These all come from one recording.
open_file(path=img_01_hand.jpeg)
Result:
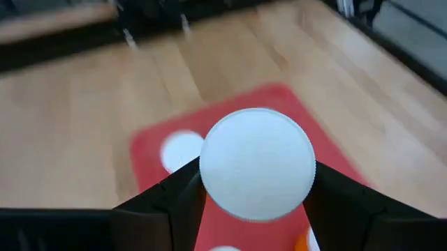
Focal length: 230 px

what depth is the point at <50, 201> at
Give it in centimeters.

Its depth is about 26.4cm.

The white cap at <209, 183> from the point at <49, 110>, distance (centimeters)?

roughly 36.7cm

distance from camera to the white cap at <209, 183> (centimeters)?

9.0cm or so.

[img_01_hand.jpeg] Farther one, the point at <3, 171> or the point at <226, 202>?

My answer is the point at <3, 171>.

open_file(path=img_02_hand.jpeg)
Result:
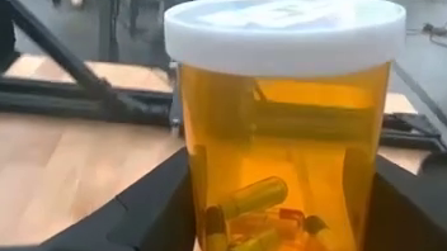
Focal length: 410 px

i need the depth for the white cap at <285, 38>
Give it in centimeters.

The camera is 6.7cm from the white cap at <285, 38>.

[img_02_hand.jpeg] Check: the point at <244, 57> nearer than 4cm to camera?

no

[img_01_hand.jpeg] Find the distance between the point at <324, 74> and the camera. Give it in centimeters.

About 36.7cm.

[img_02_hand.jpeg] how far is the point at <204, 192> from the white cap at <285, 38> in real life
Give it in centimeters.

About 3.8cm.

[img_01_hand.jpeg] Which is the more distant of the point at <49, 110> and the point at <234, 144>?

The more distant is the point at <49, 110>.

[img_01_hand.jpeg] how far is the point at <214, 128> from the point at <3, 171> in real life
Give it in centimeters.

That's roughly 34.5cm.

